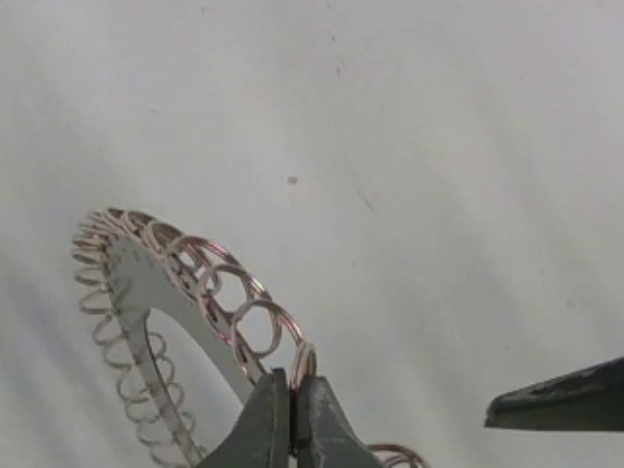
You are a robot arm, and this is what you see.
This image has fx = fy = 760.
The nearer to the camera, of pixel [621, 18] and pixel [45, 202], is pixel [45, 202].
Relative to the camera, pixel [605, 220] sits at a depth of 37.4 centimeters.
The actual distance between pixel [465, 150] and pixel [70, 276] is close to 19.0 centimeters.
